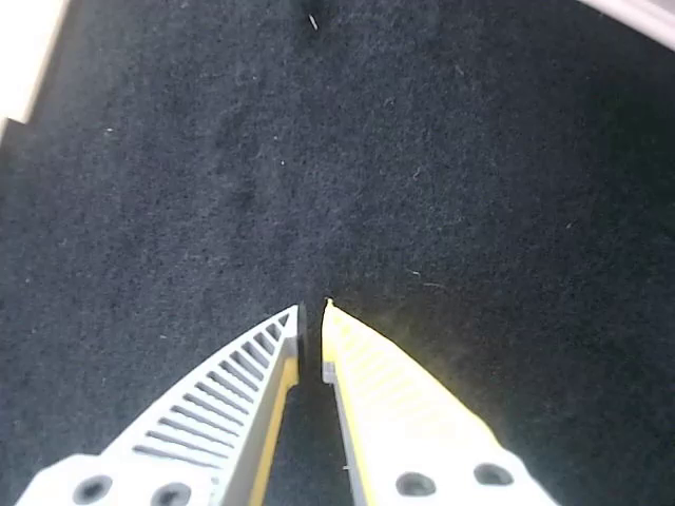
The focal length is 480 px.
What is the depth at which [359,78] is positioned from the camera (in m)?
0.144

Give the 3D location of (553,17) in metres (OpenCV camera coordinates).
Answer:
(0.067, -0.068, 0.143)

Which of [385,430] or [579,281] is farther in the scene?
[579,281]

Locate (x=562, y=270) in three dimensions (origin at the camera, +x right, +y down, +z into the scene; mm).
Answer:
(67, 7, 136)

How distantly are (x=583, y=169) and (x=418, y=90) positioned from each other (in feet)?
0.173

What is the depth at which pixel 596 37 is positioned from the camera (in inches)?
5.58

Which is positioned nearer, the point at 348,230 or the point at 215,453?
the point at 215,453

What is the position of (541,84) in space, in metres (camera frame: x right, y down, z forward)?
(0.063, -0.048, 0.141)

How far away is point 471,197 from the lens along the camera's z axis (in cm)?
13.9

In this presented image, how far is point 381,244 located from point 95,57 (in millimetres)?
105

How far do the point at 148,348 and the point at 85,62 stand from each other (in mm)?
89

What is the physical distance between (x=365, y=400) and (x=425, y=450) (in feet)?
0.053

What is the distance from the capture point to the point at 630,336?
0.439 feet

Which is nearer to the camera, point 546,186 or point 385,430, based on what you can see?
point 385,430

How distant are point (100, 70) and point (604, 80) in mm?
151

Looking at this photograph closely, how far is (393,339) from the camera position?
5.36 inches

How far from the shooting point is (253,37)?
14.6cm

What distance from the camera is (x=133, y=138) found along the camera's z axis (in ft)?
0.476

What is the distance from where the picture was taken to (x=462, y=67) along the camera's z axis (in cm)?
14.3

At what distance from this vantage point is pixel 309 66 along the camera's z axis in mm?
145

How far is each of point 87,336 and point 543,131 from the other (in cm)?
14.6
